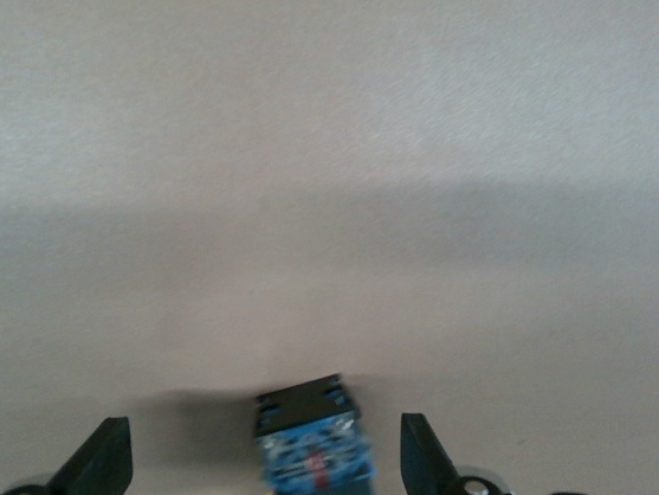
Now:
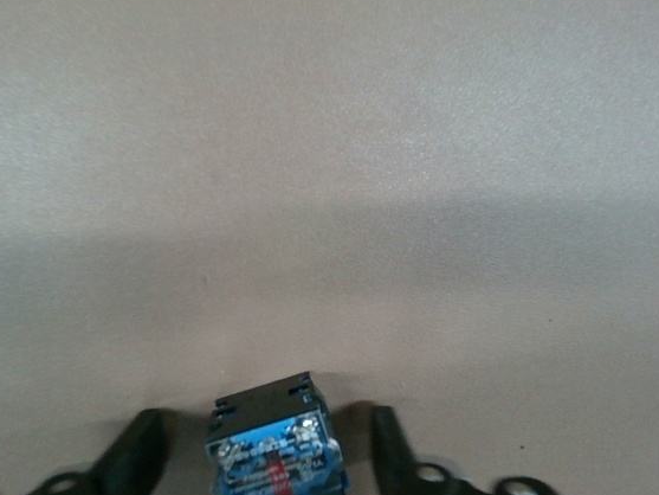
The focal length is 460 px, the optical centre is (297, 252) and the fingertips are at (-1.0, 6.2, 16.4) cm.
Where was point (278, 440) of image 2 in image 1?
[317, 436]
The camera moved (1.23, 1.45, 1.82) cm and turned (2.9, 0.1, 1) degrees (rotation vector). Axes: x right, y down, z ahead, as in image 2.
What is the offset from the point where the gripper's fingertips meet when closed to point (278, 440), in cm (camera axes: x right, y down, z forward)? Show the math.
Match in image 1: (317, 436)
Lens distortion: small
Without the rotation = (317, 436) rotated by (-2.9, -0.1, -1) degrees = (320, 463)
Shift in x = 320 - 278 = 42 px
Pixels from centre = 320 - 297 = 23 px
Depth = (focal length · move right - pixels from centre · move ahead) / shift = (460 · 1.23 - 23 · 1.82) / 42 = (565.8 - 41.86) / 42 = 523.94 / 42 = 12.5 cm
Right of the camera = (x - centre x) · depth / focal length = (278 - 297) · 12.5 / 460 = -0.5 cm
Down from the camera = (y - centre y) · depth / focal length = (440 - 252) · 12.5 / 460 = 5.1 cm
From the fingertips = (right, down, depth) - fingertips = (-0.5, 5.1, 12.5) - (-1.0, 6.2, 16.4) = (0.5, -1.1, -3.9) cm
Between the fingers? maybe
